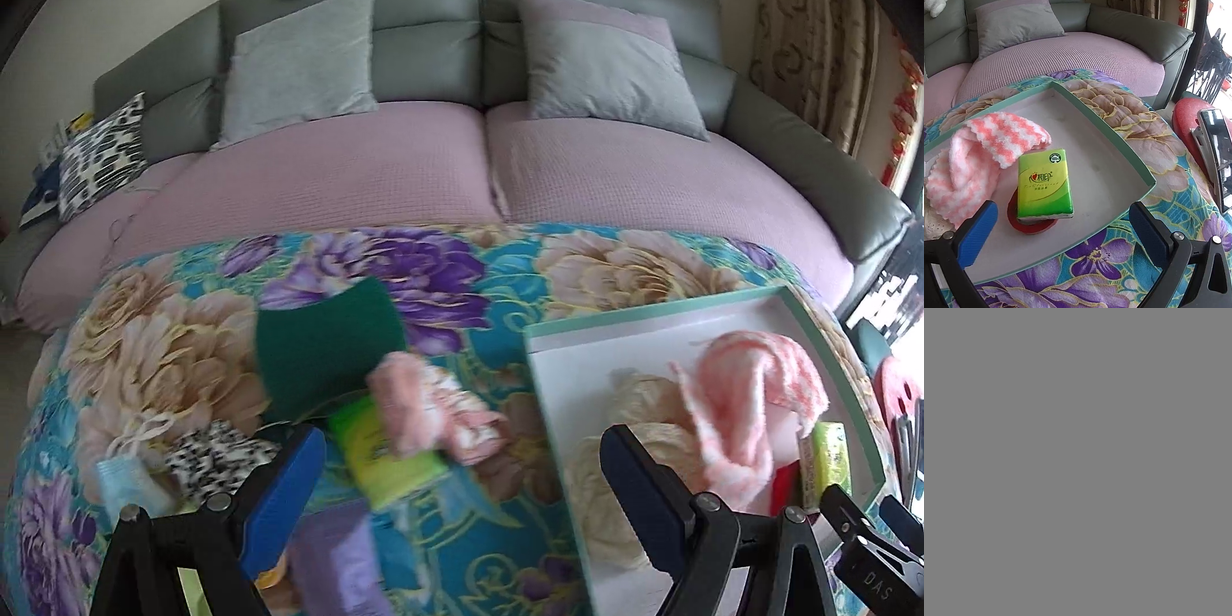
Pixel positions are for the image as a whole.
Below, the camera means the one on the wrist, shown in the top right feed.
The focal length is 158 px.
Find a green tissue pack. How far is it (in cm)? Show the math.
Pixel: (1045, 183)
Opposite edges: (1017, 186), (1069, 182)
Size in the image = sqrt((1069 - 1017)^2 + (186 - 182)^2) = 52 px
Real size ≈ 4.5 cm
Distance = focal length * real size / size in the image = 158 * 4.5 / 52 = 13.7 cm
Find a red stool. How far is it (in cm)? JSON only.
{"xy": [1187, 116], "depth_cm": 24.2}
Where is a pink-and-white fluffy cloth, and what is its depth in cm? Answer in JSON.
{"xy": [977, 159], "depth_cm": 16.1}
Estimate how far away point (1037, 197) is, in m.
0.125
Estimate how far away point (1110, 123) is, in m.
0.213
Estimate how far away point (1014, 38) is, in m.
0.512
